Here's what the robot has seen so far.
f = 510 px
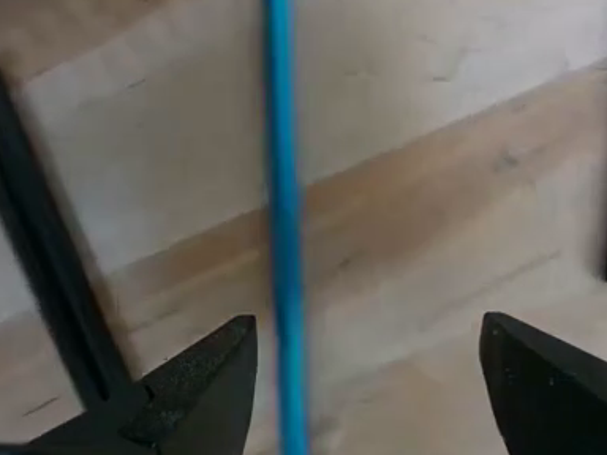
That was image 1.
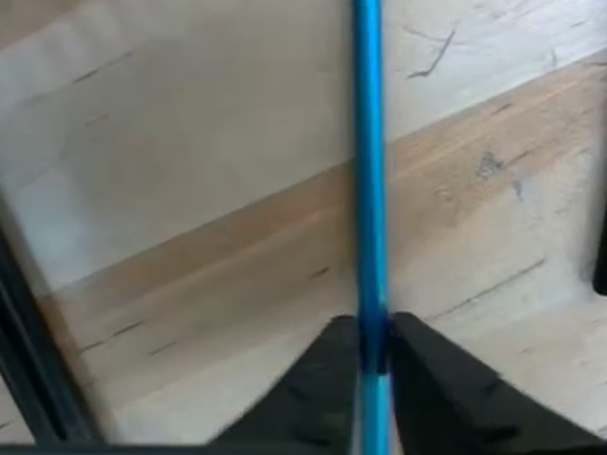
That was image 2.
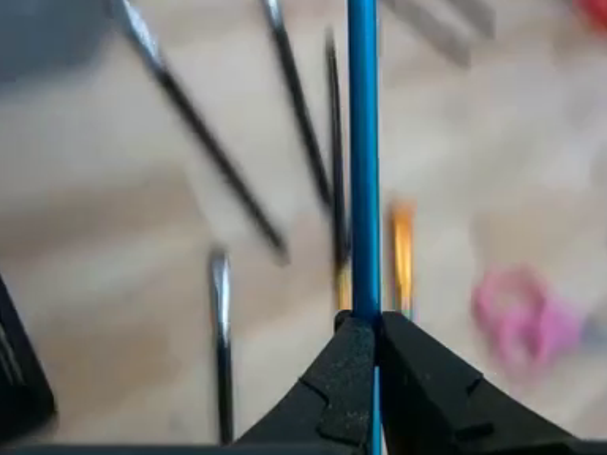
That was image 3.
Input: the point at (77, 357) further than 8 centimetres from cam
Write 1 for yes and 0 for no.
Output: 1
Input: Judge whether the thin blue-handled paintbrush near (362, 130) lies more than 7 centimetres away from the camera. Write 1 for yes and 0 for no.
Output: 1
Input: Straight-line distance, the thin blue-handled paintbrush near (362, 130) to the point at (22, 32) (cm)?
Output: Best guess: 18.2 centimetres.
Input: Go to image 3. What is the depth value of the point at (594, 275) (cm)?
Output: Roughly 33.1 centimetres.
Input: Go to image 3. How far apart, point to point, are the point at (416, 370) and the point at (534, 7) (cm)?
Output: About 37.1 centimetres.
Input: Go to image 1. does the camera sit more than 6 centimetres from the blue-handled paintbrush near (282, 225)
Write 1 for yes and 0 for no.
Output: 1
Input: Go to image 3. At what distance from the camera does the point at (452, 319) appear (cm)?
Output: 27.6 centimetres or so.
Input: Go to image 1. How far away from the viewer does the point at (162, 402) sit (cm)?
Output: Roughly 6.8 centimetres.
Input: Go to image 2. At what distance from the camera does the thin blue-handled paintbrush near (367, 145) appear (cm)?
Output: About 9.5 centimetres from the camera.
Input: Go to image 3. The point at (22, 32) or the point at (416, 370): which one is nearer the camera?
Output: The point at (416, 370), it seems.
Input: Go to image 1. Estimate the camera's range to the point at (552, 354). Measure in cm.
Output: I'd say 8.0 centimetres.
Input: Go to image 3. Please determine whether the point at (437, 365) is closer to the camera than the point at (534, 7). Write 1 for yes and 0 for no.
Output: 1
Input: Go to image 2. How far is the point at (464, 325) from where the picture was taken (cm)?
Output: The camera is 10.7 centimetres from the point at (464, 325).
